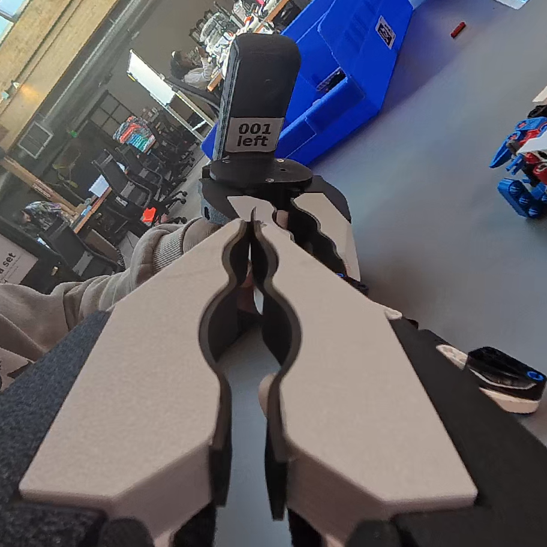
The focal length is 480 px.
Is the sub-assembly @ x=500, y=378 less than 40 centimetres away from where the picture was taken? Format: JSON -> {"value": true}
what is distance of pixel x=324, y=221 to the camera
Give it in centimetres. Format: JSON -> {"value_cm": 28.6}
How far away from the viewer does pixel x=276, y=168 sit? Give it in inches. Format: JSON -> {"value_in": 13.3}
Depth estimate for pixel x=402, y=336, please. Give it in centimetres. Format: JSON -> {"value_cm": 9.1}
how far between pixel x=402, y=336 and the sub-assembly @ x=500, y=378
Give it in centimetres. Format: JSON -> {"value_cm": 9.7}
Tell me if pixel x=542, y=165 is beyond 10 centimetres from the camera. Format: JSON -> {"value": true}
